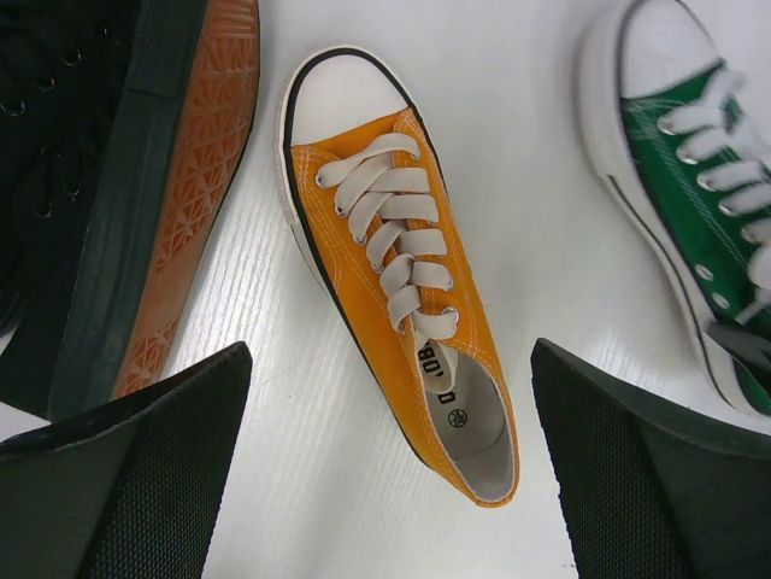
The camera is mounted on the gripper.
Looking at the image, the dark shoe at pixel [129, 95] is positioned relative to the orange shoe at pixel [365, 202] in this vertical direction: up.
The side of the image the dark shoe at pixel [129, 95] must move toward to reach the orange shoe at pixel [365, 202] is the right.
